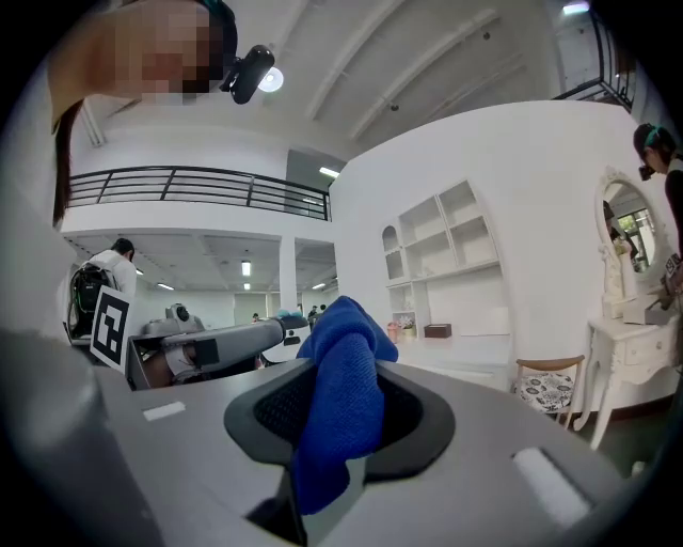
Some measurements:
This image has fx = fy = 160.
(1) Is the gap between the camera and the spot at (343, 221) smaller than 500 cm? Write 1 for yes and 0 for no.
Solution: 1
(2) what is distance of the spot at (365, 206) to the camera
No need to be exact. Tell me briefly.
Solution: Approximately 219 cm.
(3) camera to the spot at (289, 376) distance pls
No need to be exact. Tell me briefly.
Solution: Estimated at 8 cm.
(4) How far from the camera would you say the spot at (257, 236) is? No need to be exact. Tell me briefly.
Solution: Roughly 244 cm.
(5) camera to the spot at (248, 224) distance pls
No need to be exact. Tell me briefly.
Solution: 226 cm from the camera.
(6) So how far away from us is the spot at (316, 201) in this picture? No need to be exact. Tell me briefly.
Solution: That's 328 cm.
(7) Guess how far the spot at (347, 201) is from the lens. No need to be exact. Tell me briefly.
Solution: Close to 259 cm.
